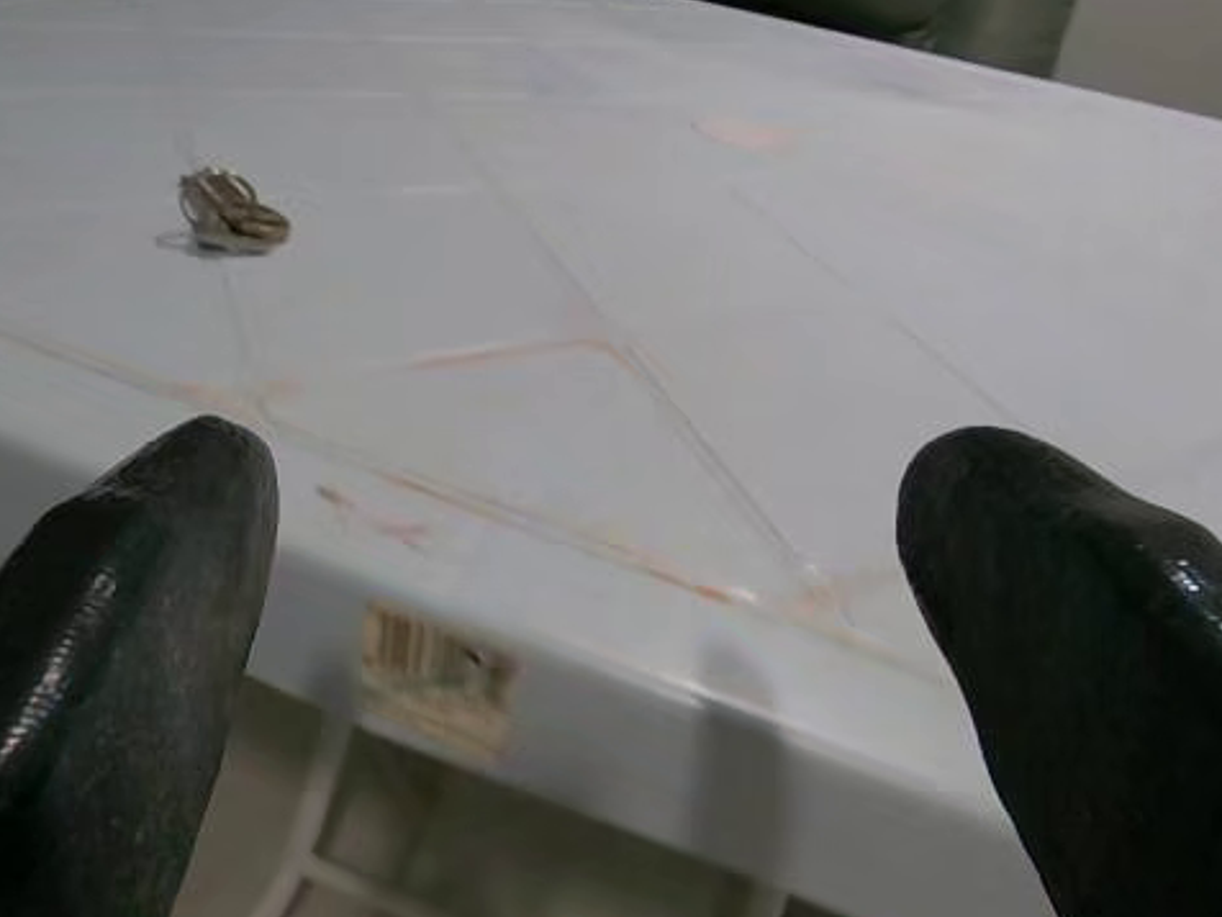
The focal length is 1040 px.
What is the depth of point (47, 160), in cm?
34.5
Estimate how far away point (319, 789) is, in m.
0.761
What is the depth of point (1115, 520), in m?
0.075
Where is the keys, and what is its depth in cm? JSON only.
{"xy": [232, 206], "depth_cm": 31.8}
